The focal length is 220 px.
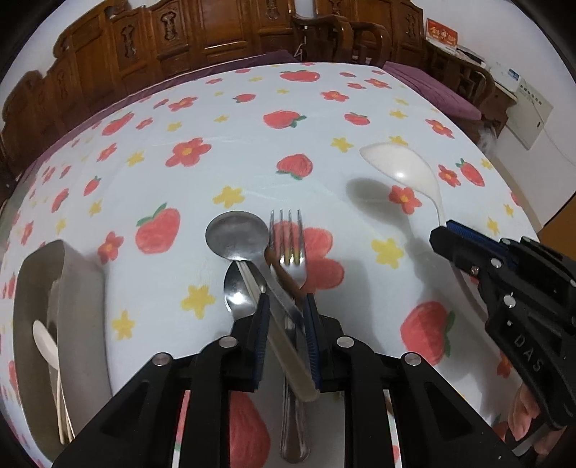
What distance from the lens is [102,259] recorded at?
0.160 m

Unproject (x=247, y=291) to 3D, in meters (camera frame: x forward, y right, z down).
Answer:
(0.141, -0.026, 0.031)

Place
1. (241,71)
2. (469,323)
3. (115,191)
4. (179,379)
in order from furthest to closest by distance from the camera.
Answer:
(241,71)
(115,191)
(469,323)
(179,379)

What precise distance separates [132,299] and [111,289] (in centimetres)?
3.0

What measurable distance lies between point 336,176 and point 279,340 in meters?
0.152

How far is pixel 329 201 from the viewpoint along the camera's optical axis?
185 millimetres

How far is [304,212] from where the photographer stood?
0.180 m

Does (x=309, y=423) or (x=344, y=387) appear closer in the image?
(x=344, y=387)

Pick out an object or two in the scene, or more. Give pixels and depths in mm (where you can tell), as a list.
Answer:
- smaller steel spoon (238,293): 141 mm
- white spoon (45,342)
- fork (288,248): 164 mm
- metal utensil holder (77,284)
- brown chopstick (284,277): 151 mm
- large steel spoon (237,235): 151 mm

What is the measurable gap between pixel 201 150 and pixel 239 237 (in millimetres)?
142

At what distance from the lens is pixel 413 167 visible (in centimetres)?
12.0

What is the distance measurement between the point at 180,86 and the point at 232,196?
1.290 ft

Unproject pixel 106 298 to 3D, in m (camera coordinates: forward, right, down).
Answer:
(0.142, -0.160, 0.048)

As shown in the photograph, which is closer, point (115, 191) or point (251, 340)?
point (251, 340)

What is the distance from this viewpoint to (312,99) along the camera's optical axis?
11.05 inches

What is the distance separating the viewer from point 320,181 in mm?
196

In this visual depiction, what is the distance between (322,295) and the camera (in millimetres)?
147

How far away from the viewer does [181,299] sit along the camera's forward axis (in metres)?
0.146
